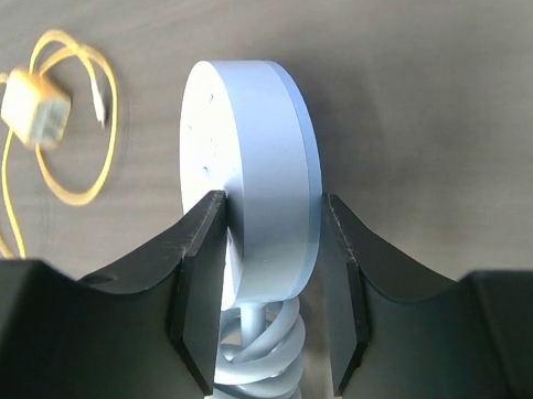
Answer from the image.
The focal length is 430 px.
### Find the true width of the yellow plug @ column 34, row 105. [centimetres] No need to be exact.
5 cm

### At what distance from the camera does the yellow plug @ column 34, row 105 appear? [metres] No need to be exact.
0.30 m

